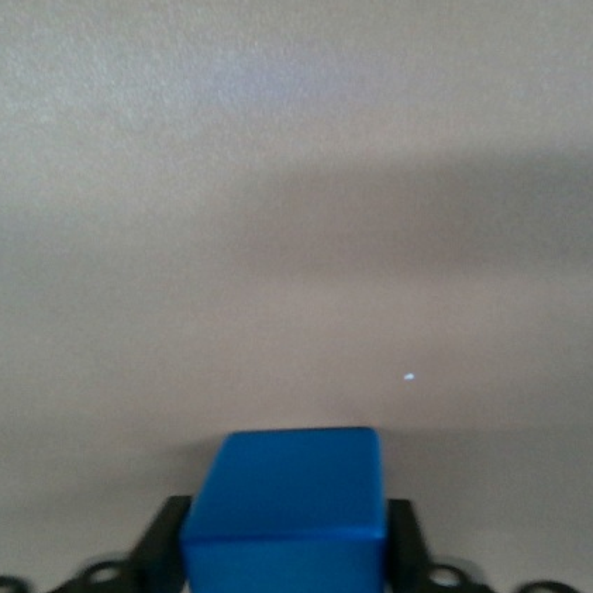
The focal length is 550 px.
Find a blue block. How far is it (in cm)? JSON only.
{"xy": [283, 534], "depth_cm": 12.7}
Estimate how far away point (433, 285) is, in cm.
15.6
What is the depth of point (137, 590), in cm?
11.3
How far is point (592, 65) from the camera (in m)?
0.14
